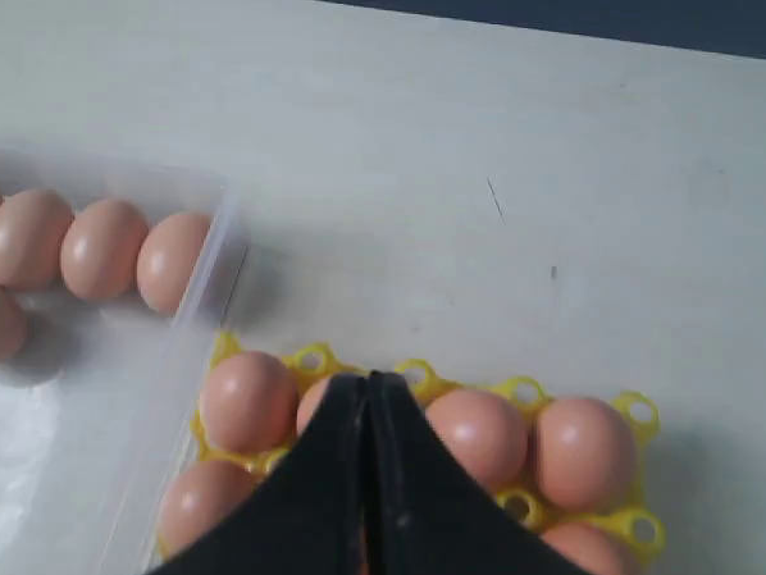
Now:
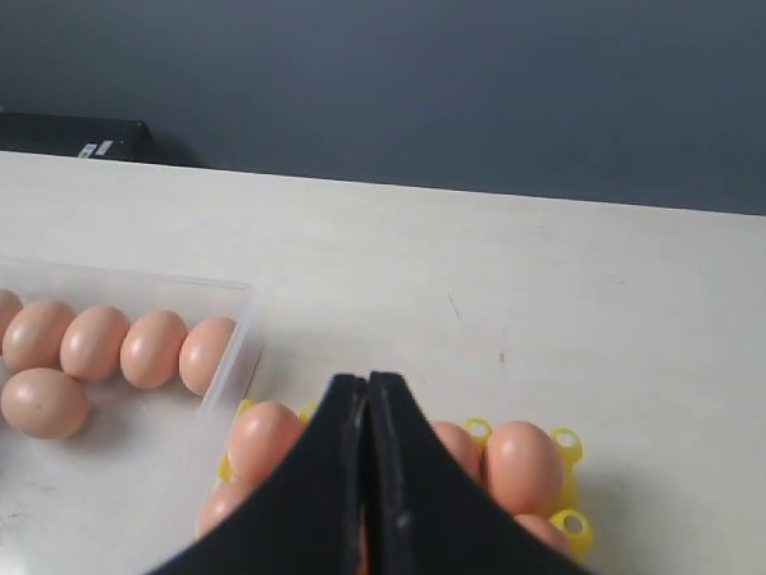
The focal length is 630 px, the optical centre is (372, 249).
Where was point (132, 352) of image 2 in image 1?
[75, 256]
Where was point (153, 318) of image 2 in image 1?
[101, 212]
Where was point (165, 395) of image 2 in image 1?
[124, 304]
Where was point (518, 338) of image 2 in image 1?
[572, 246]
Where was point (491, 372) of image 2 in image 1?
[535, 290]
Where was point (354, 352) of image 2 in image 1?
[362, 257]
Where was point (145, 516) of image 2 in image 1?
[106, 459]
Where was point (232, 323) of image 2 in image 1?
[205, 223]
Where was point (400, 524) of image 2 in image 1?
on the gripper
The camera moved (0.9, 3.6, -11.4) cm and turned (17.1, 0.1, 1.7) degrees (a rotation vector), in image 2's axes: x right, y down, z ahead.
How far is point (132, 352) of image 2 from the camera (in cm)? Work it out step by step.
Match in image 1: (75, 256)
Lens distortion: small
Corrected for the turn = (75, 256) rotated by (-17.1, -0.1, -1.7) degrees = (61, 460)
Shift in y = 460 - 352 = 108 px
Pixels from centre = 460 - 249 = 211 px
Depth = (focal length * move down - pixels from centre * move ahead) / shift = (630 * 3.6 - 211 * (-11.4)) / 108 = (2268 - (-2405.4)) / 108 = 4673.4 / 108 = 43.3 cm
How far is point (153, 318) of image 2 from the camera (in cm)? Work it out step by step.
Match in image 1: (101, 212)
Lens distortion: small
Corrected for the turn = (101, 212) rotated by (-17.1, -0.1, -1.7) degrees = (93, 412)
Shift in y = 412 - 318 = 94 px
Pixels from centre = 412 - 249 = 163 px
Depth = (focal length * move down - pixels from centre * move ahead) / shift = (630 * 3.6 - 163 * (-11.4)) / 94 = (2268 - (-1858.2)) / 94 = 4126.2 / 94 = 43.9 cm
